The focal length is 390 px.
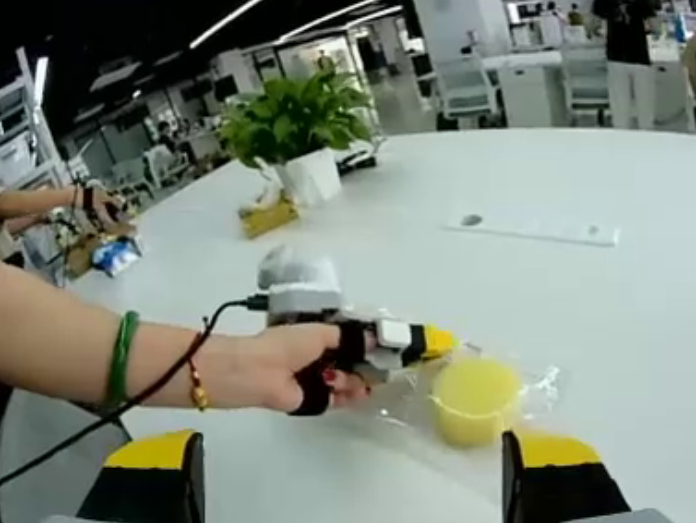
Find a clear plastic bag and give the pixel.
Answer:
(541, 379)

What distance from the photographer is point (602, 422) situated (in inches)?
10.57

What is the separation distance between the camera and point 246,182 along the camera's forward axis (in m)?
1.50

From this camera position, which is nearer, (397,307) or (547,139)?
(397,307)

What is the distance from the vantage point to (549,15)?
13.598 ft

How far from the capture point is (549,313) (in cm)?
40.9

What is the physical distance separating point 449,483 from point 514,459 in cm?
24.0

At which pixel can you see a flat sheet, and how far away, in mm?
(534,228), 572 mm

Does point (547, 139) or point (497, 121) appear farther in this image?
point (497, 121)

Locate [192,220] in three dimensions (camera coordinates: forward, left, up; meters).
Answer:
(1.263, 0.533, 0.141)

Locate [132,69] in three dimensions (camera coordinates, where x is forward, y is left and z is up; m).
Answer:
(4.859, 3.361, 2.995)

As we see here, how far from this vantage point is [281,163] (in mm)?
897

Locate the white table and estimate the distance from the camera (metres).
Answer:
[682,291], 0.343 metres

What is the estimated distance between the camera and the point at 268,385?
290 mm

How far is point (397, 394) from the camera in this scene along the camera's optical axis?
38.7 cm

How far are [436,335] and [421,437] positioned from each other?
9.9 centimetres

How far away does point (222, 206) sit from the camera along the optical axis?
4.254 feet

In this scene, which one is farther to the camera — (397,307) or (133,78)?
(133,78)

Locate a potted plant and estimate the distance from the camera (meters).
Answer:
(294,122), 0.846 meters

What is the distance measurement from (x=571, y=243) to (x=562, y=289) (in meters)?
0.11

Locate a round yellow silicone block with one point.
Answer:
(473, 396)

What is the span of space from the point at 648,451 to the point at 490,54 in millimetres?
5616
